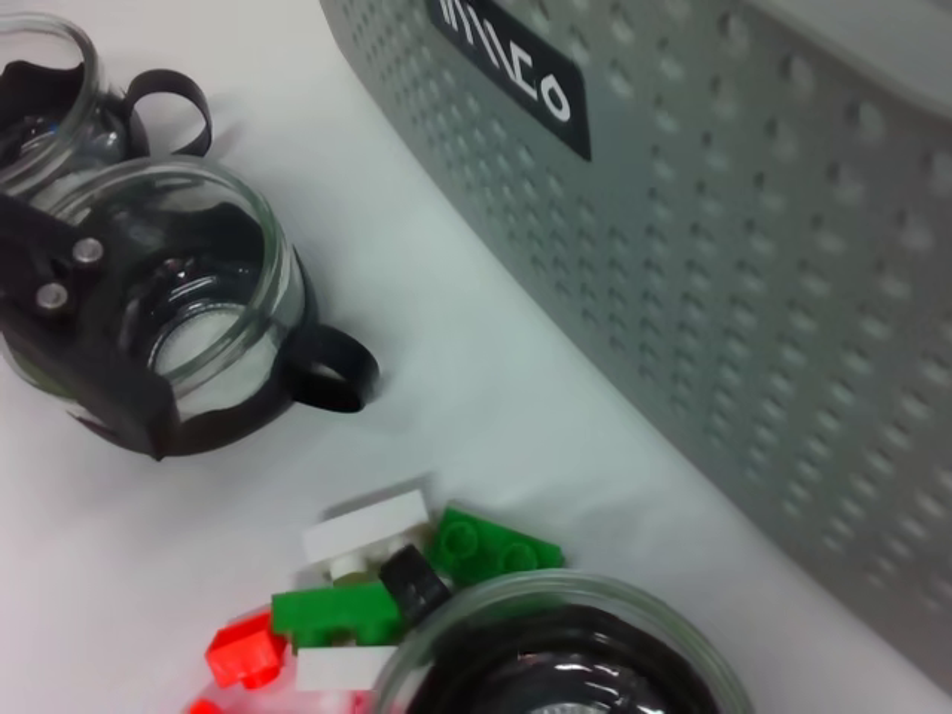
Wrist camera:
- the white block at 351,542 width across: 1.3 cm
- grip width for the green block at 325,616: 1.3 cm
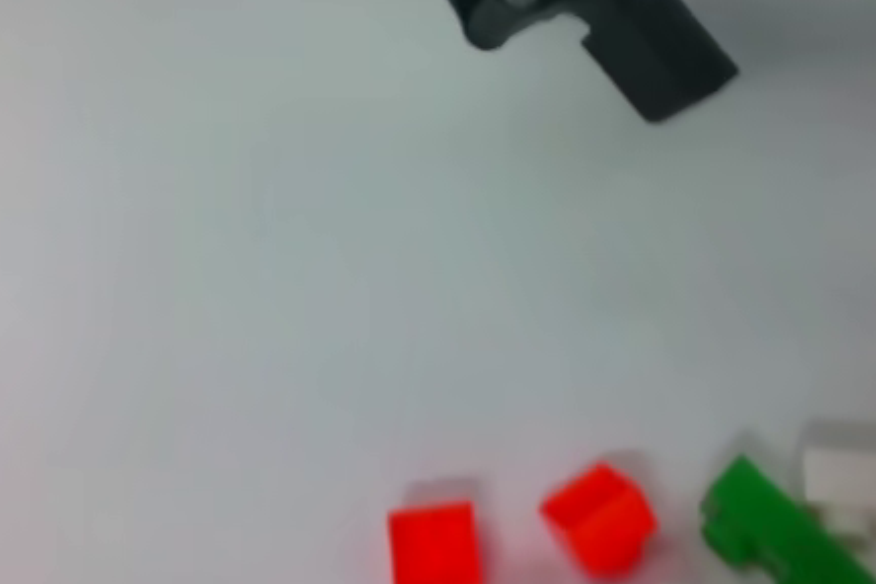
- the red block at 603,516 width across: 1.6 cm
